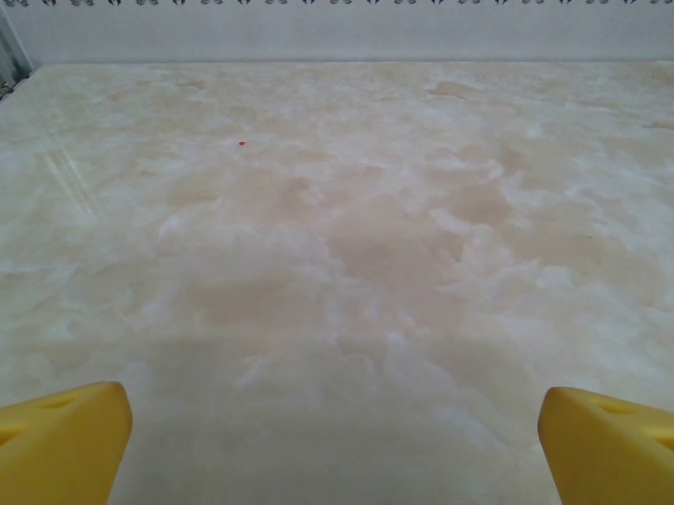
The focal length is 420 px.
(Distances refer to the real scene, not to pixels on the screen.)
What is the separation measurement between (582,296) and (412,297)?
8.2 centimetres

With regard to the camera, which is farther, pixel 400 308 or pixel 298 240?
pixel 298 240

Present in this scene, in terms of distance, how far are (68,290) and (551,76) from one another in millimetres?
397

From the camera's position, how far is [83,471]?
79 millimetres

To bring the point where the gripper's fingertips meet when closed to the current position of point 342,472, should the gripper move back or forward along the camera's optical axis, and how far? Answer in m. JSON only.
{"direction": "forward", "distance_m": 0.052}

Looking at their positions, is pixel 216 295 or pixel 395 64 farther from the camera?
pixel 395 64

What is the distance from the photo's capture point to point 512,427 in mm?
156

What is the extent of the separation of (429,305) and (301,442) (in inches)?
3.30

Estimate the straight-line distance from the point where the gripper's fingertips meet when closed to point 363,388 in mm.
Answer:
76

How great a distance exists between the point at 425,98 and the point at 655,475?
1.028 feet

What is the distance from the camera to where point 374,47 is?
15.98 inches

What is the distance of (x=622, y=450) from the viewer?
0.226ft

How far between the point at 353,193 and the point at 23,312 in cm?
18.0

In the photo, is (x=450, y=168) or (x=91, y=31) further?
(x=91, y=31)

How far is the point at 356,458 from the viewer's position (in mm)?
149

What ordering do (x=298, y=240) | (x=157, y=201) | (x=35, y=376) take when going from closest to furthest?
1. (x=35, y=376)
2. (x=298, y=240)
3. (x=157, y=201)

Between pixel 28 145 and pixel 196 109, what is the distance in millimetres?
118

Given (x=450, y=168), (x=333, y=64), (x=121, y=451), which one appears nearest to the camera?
(x=121, y=451)

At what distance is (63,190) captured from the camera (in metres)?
0.254

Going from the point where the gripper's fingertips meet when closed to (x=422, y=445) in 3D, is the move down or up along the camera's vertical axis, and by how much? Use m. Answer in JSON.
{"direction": "down", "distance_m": 0.036}

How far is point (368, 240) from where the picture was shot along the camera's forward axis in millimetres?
223

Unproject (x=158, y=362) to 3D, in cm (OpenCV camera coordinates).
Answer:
(-7.3, 4.5, 17.5)

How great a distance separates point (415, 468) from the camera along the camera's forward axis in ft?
0.480

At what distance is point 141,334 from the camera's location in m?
0.184

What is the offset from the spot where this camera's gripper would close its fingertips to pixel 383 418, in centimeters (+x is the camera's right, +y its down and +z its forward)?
(2.0, 2.8, 6.5)

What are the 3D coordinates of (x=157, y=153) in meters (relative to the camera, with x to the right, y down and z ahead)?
(-0.118, -0.070, 0.281)

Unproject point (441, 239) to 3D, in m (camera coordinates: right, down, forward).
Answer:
(0.060, -0.009, 0.224)
